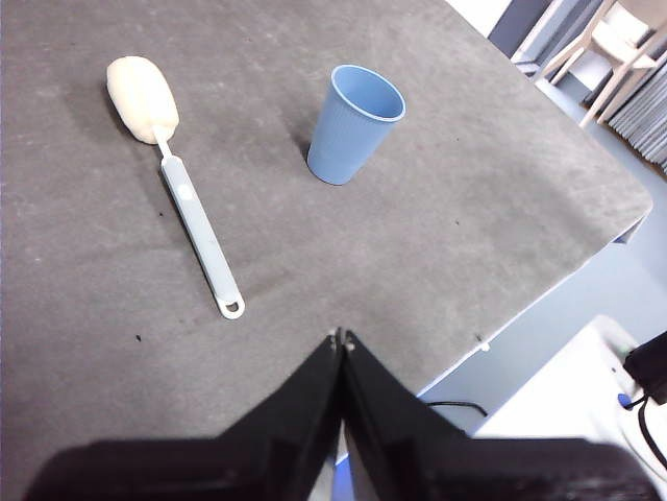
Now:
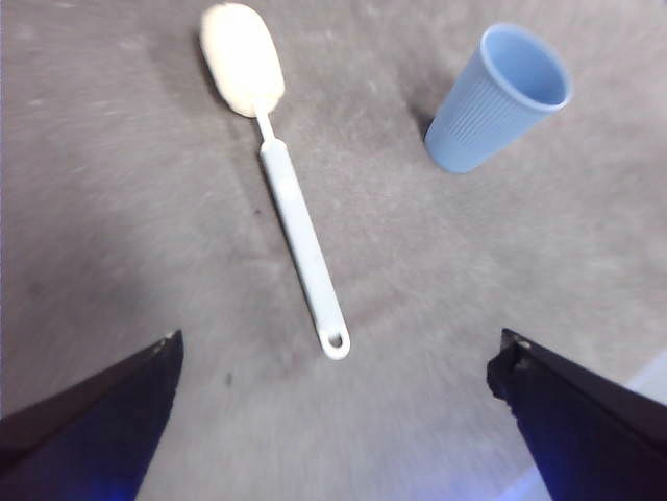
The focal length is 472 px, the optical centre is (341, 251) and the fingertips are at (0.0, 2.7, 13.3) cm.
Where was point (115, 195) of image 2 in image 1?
[33, 203]
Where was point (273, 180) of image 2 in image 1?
[172, 186]
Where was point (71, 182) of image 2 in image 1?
out of view
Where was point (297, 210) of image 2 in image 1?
[194, 208]
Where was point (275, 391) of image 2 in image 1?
[180, 345]
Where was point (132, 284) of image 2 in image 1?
[51, 269]
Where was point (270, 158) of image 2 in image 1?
[168, 169]
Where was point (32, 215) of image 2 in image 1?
out of view
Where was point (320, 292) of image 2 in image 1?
[218, 271]
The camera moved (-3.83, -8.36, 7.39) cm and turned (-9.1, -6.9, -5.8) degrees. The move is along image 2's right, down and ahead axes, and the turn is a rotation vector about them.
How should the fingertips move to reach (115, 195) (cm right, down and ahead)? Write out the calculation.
Match in image 1: (33, 203)
Lens distortion: small
With the camera's turn undone = (33, 203) rotated by (9.1, 6.9, 5.8) degrees = (110, 104)
Parallax in y = 104 - 195 = -91 px
Pixels from centre = 104 - 251 = -147 px
Depth = (focal length × move down - pixels from centre × move ahead) / parallax = (472 × (-8.36) - (-147) × 7.39) / (-91) = (-3945.92 - (-1086.33)) / (-91) = -2859.59 / (-91) = 31.4 cm
Right of the camera = (x - centre x) × depth / focal length = (115 - 341) × 31.4 / 472 = -15.0 cm
Down from the camera = (y - centre y) × depth / focal length = (195 - 251) × 31.4 / 472 = -3.7 cm
Offset = (right, down, depth) - fingertips = (-15.0, -3.7, 31.4) - (0.0, 2.7, 13.3) = (-15.0, -6.4, 18.1) cm
Between the fingers? no
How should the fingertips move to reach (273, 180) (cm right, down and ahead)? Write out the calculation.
Match in image 1: (172, 186)
Lens distortion: small
With the camera's turn undone = (172, 186) rotated by (9.1, 6.9, 5.8) degrees = (240, 97)
Parallax in y = 97 - 180 = -83 px
Pixels from centre = 97 - 251 = -154 px
Depth = (focal length × move down - pixels from centre × move ahead) / parallax = (472 × (-8.36) - (-154) × 7.39) / (-83) = (-3945.92 - (-1138.06)) / (-83) = -2807.86 / (-83) = 33.8 cm
Right of the camera = (x - centre x) × depth / focal length = (273 - 341) × 33.8 / 472 = -4.9 cm
Down from the camera = (y - centre y) × depth / focal length = (180 - 251) × 33.8 / 472 = -5.1 cm
Offset = (right, down, depth) - fingertips = (-4.9, -5.1, 33.8) - (0.0, 2.7, 13.3) = (-4.9, -7.8, 20.5) cm
Between the fingers? no
